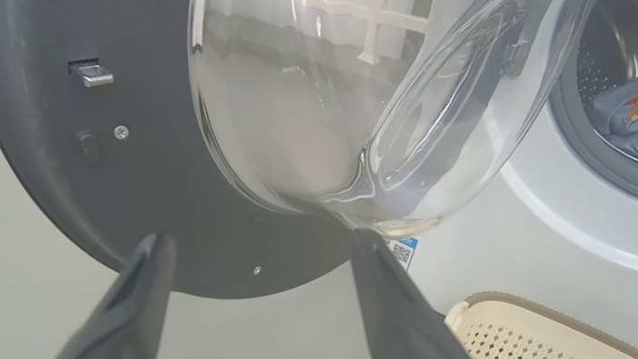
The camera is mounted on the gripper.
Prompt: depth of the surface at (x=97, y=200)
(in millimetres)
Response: 214 millimetres.

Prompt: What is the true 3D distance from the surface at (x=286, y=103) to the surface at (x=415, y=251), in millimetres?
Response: 494 millimetres.

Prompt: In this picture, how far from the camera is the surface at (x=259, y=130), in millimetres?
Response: 230 millimetres.

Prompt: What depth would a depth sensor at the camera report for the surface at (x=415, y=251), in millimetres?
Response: 669 millimetres.

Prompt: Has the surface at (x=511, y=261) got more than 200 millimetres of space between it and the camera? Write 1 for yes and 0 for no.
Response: 1

